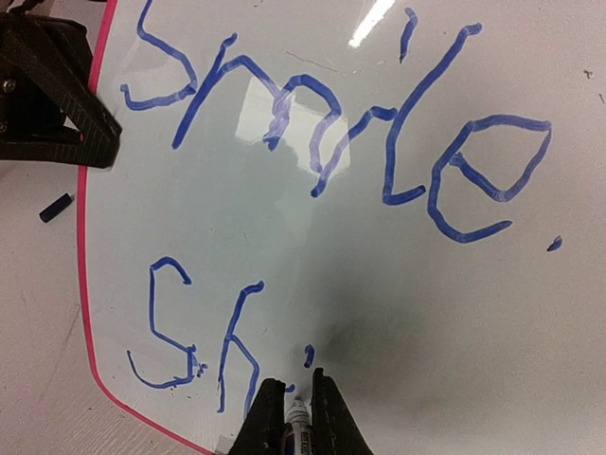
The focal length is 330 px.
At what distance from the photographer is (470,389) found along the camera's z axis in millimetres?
120

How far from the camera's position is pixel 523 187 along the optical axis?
0.093 m

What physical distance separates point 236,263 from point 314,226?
36 millimetres

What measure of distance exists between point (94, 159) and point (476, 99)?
0.498ft

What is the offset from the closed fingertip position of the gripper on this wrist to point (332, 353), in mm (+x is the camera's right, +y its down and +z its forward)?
(13, 1, 37)

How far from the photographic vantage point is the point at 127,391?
0.181 metres

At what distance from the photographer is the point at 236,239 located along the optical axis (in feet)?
0.411

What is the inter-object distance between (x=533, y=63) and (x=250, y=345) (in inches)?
6.27

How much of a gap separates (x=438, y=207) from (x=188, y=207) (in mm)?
94

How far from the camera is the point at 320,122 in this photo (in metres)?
0.104

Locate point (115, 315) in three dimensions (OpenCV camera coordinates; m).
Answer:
(-0.100, 0.048, 0.159)

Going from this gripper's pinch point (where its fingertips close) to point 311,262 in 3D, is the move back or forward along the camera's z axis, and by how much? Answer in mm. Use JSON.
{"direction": "forward", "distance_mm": 26}

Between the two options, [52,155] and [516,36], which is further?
[52,155]

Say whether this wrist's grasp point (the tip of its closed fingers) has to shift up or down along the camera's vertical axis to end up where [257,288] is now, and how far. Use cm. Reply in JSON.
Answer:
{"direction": "up", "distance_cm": 2.7}

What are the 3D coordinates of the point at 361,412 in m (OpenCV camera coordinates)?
(0.031, 0.088, 0.137)

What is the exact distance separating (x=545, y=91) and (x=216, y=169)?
0.123 metres

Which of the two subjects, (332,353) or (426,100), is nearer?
(426,100)

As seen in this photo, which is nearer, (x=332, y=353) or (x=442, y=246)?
(x=442, y=246)

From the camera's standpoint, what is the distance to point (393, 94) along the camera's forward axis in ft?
0.315

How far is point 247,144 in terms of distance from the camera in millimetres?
113

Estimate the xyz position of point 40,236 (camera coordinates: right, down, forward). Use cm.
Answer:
(-27.9, 0.9, 28.0)

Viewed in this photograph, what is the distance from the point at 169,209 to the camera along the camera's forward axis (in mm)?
128

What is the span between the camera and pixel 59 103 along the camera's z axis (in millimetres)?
107

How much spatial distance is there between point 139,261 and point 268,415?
0.103 metres

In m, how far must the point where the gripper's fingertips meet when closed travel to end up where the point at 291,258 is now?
0.049
